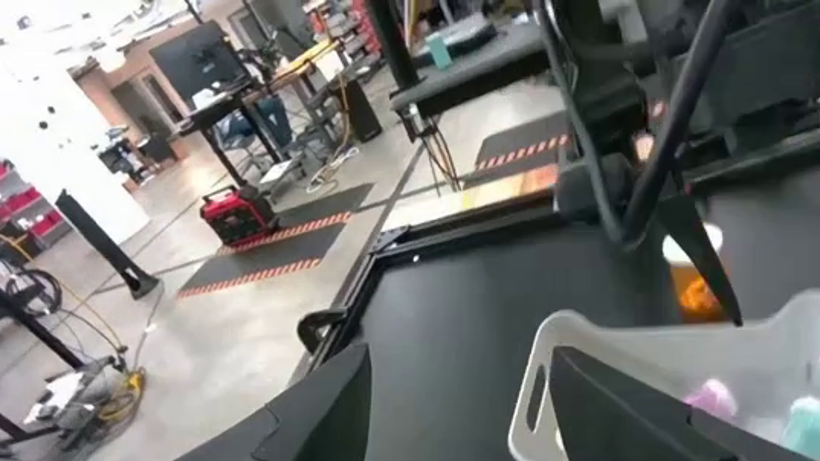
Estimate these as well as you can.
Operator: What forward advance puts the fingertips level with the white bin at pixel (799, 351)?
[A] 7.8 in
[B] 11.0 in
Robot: A
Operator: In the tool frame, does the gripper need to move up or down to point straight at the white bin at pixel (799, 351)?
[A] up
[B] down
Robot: B
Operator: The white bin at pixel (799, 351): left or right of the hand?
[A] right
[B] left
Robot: A
